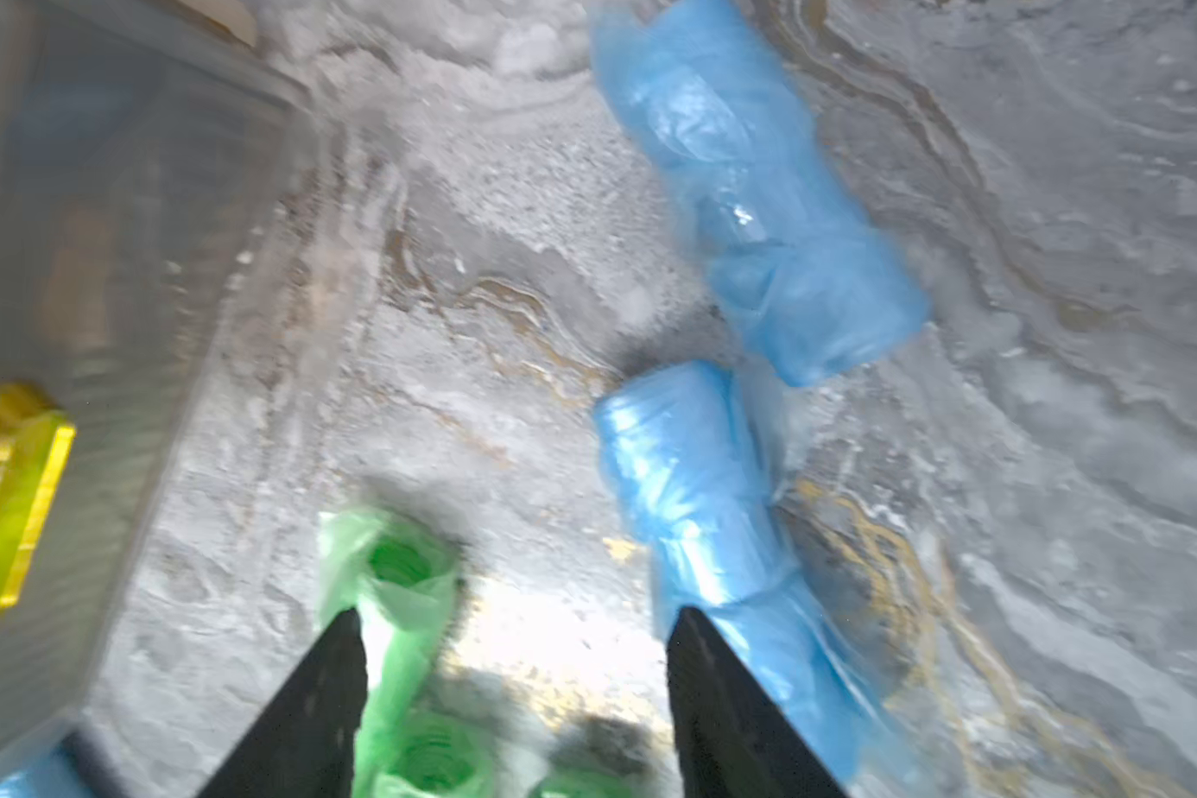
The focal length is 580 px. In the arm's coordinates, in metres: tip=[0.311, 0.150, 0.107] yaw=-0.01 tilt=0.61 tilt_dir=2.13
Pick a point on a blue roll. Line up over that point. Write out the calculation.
Blue roll: pixel (820, 300)
Where the gripper would land: (618, 518)
Offset right in the image ≈ 0.050 m
Offset up in the image ≈ 0.056 m
Image right, in the arm's axes = (cos(yaw), sin(yaw)) = (cos(-0.01), sin(-0.01)) = (1.000, -0.010)
Image up, in the arm's axes = (-sin(yaw), cos(yaw)) = (0.010, 1.000)
Move = offset right × image right + offset up × image up = 0.050 × (1.000, -0.010) + 0.056 × (0.010, 1.000) = (0.051, 0.056) m
New position = tip + move = (0.311, 0.150) + (0.051, 0.056) = (0.362, 0.206) m
Length of the move = √(0.051² + 0.056²) = 0.076 m
Lined up before the move (within 0.02 m)? 0.076 ≥ 0.02, so no
